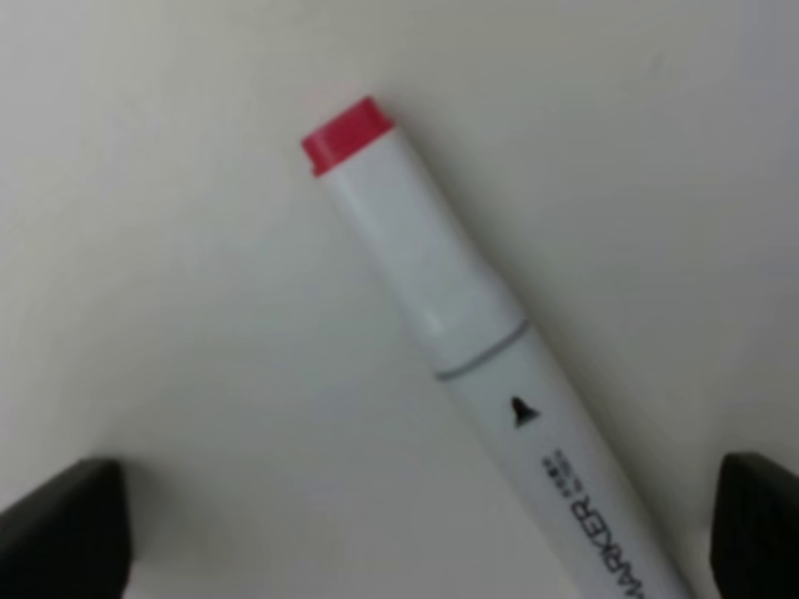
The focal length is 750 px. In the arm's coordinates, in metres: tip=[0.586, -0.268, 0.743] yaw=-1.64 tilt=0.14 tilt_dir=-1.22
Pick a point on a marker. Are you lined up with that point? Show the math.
Marker: at (462, 325)
Spot straight below the gripper: (425, 488)
Gap right in the picture: about 0.003 m
Gap up in the picture: about 0.032 m
Picture right, in the arm's axes = (cos(yaw), sin(yaw)) = (cos(-1.64), sin(-1.64)) = (-0.069, -0.998)
Picture up, in the arm's axes = (-sin(yaw), cos(yaw)) = (0.998, -0.069)
Move = gap right * picture right + gap up * picture up = 0.003 * (-0.069, -0.998) + 0.032 * (0.998, -0.069) = (0.032, -0.005) m
Target = tip + move = (0.586, -0.268) + (0.032, -0.005) = (0.618, -0.273) m
Length of the move = sqrt(0.032^2 + (-0.005)^2) = 0.032 m
Lined up (within 0.02 m)? 0.032 >= 0.02, so no
